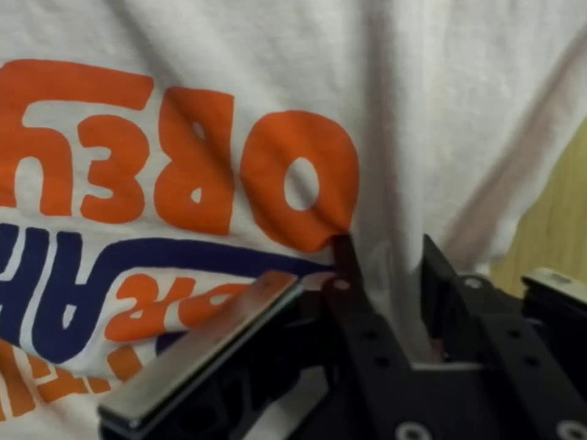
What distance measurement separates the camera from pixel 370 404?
0.075 meters

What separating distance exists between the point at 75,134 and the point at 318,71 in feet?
0.288

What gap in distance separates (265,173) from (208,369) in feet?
0.262

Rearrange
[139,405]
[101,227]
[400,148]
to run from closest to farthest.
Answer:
[139,405] → [400,148] → [101,227]

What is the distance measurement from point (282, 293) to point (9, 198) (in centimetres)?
11.3

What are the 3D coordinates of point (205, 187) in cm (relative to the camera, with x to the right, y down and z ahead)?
(-3.1, -1.1, 16.0)

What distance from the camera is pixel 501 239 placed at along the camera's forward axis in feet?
0.518

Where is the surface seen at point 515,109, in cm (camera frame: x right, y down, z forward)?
(7.5, -3.8, 15.0)

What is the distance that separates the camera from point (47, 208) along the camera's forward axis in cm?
16.7

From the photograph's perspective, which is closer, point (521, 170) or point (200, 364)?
point (200, 364)

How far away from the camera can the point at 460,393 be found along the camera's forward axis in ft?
0.275

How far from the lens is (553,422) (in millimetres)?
68

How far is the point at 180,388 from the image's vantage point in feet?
0.282

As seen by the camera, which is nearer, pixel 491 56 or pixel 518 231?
pixel 491 56

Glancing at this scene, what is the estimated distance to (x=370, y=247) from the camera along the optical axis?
0.525 ft

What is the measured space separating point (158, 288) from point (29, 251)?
0.049 m

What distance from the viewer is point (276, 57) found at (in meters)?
0.148

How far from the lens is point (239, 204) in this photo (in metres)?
0.161

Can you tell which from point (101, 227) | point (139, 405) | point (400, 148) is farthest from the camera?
point (101, 227)

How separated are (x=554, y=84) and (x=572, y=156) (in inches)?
1.17

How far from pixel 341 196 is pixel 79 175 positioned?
94 millimetres

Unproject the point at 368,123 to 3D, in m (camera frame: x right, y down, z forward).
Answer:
(0.025, -0.033, 0.151)
